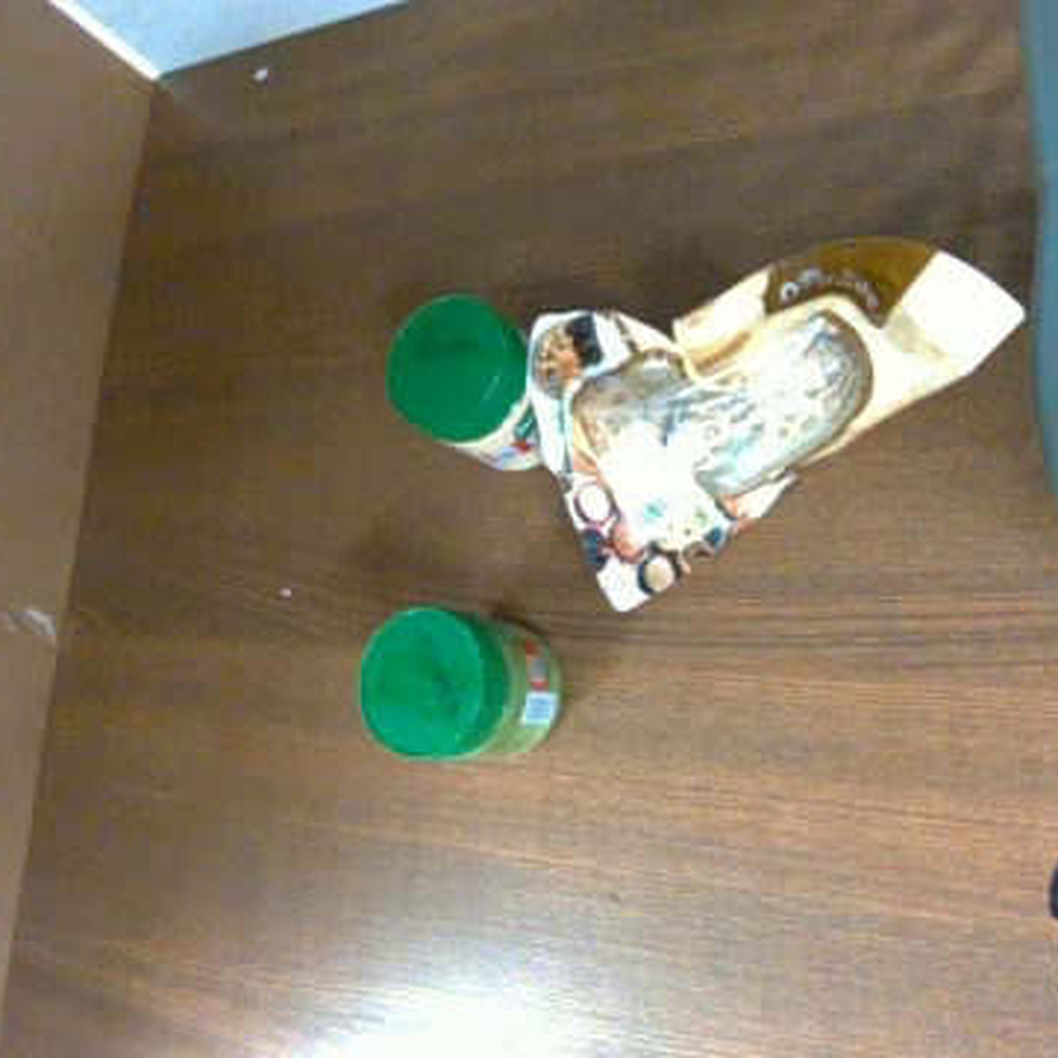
Not the length, the width: how wide is the green-lidded jar @ column 459, row 680?
Answer: About 61mm.
What would a ruler say the green-lidded jar @ column 459, row 680 is, lengthwise?
Answer: About 94mm.
